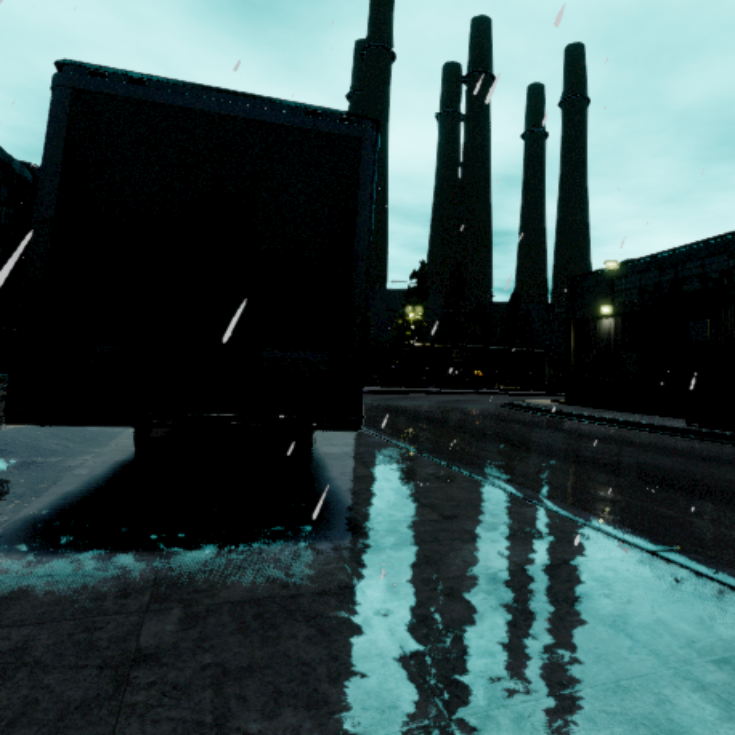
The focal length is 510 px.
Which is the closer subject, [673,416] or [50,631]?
[50,631]

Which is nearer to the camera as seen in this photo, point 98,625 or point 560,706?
point 560,706

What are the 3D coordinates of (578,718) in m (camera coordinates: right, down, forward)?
(0.90, 1.46, 2.23)

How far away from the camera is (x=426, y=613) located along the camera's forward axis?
3.18 m

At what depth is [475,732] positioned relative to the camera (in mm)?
2162

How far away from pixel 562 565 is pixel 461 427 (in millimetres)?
13205

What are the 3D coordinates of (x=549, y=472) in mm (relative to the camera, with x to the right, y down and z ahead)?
(3402, 1912, 9345)

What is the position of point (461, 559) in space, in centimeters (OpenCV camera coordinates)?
(76, 146, 408)

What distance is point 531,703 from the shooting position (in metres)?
2.33

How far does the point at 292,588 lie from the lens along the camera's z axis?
354cm

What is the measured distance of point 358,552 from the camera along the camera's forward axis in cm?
420

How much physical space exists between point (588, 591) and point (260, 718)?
7.45 ft

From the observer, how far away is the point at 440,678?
2532mm

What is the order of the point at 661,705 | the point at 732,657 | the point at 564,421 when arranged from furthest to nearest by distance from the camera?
the point at 564,421 → the point at 732,657 → the point at 661,705

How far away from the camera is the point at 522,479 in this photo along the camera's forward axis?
342 inches

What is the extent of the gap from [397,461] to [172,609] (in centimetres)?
546

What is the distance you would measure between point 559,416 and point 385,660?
881 inches

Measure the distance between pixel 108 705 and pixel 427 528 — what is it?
2954mm

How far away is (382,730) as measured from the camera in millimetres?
2186

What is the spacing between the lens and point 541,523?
5070 millimetres

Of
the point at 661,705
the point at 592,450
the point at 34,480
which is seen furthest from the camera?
the point at 592,450

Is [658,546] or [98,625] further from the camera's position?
[658,546]

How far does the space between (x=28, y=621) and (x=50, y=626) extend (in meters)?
0.15
